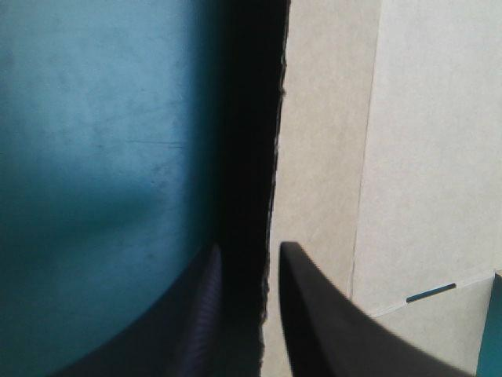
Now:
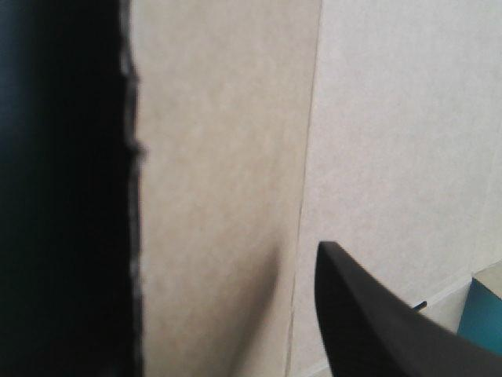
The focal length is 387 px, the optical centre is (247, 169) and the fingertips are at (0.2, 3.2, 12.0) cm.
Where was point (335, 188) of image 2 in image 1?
[384, 172]
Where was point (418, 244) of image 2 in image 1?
[446, 231]
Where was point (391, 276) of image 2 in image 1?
[426, 253]
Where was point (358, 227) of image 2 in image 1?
[400, 205]
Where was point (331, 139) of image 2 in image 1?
[381, 136]
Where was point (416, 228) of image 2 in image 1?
[444, 217]
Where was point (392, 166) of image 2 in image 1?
[424, 163]
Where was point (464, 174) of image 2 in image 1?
[481, 180]
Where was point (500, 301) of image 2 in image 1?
out of view
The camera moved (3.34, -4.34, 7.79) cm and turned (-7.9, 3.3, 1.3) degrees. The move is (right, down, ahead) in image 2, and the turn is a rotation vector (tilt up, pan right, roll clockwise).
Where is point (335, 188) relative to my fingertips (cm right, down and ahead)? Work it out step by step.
In image 1: (384, 172)
Lens distortion: small
Corrected for the turn = (384, 172) rotated by (7.9, -3.3, -1.3) degrees = (360, 116)
Shift in y = 116 - 188 = -72 px
Pixels from centre = 116 - 169 = -53 px
Depth = (focal length * move down - pixels from centre * move ahead) / shift = (387 * (-4.34) - (-53) * 7.79) / (-72) = (-1679.58 - (-412.87)) / (-72) = -1266.71 / (-72) = 17.6 cm
Right of the camera = (x - centre x) * depth / focal length = (335 - 247) * 17.6 / 387 = 4.0 cm
Down from the camera = (y - centre y) * depth / focal length = (188 - 169) * 17.6 / 387 = 0.9 cm
Offset = (right, down, depth) - fingertips = (4.0, 0.9, 17.6) - (0.2, 3.2, 12.0) = (3.8, -2.3, 5.6) cm
Between the fingers? no
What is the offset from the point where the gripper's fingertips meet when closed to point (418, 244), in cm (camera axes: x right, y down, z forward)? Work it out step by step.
In image 1: (446, 231)
Lens distortion: small
Corrected for the turn = (446, 231) rotated by (7.9, -3.3, -1.3) degrees = (417, 172)
Shift in y = 172 - 244 = -72 px
Pixels from centre = 172 - 169 = 3 px
Depth = (focal length * move down - pixels from centre * move ahead) / shift = (387 * (-4.34) - 3 * 7.79) / (-72) = (-1679.58 - 23.37) / (-72) = -1702.95 / (-72) = 23.7 cm
Right of the camera = (x - centre x) * depth / focal length = (418 - 247) * 23.7 / 387 = 10.5 cm
Down from the camera = (y - centre y) * depth / focal length = (244 - 169) * 23.7 / 387 = 4.6 cm
Offset = (right, down, depth) - fingertips = (10.5, 4.6, 23.7) - (0.2, 3.2, 12.0) = (10.3, 1.4, 11.7) cm
Between the fingers? no
